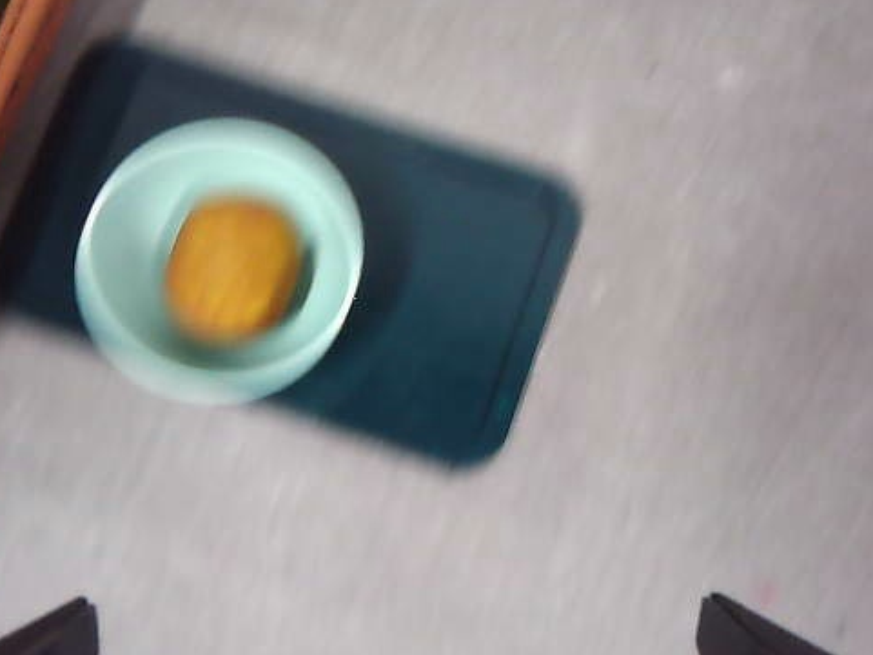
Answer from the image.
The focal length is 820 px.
**OK, so which way does the teal bowl at 198,160 need to be slid to line up with the gripper, left or right in this view?**
right

**Can you tell me if the dark tray at 425,369 is right or left of the teal bowl at 198,160 in this shot?**
right

**Moving forward 10 centimeters, would the gripper's fingertips go farther than the teal bowl at 198,160?**
no

**Should the gripper move down or up in the image to line up with the teal bowl at 198,160?**
up

**When the teal bowl at 198,160 is moved to the dark tray at 425,369, is the motion up or down in the image?**
down

